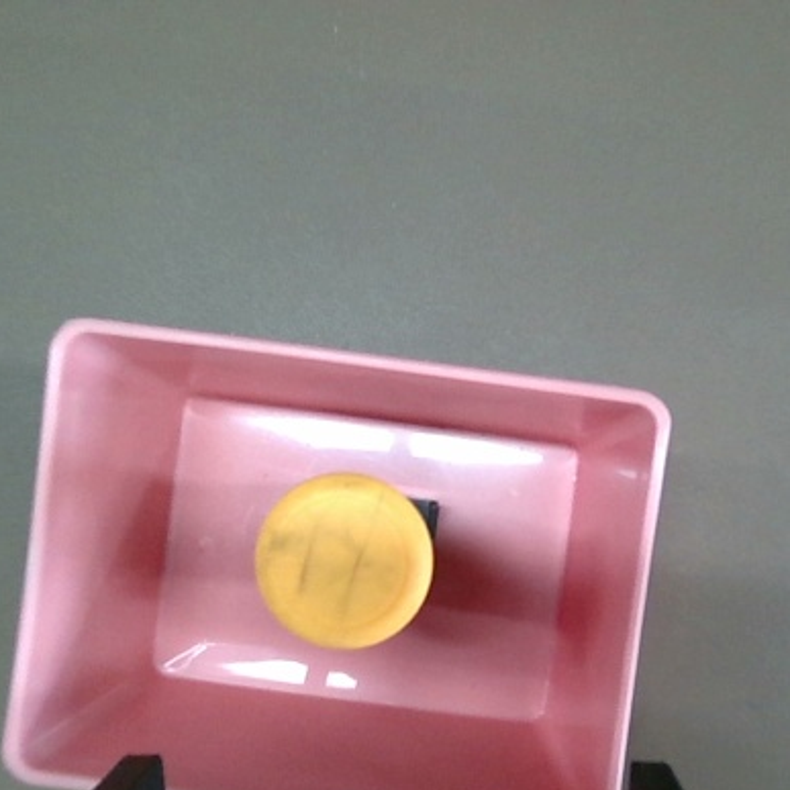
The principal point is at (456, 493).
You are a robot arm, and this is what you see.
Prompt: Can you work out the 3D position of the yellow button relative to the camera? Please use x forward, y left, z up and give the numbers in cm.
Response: (16.9, 2.4, -1.4)

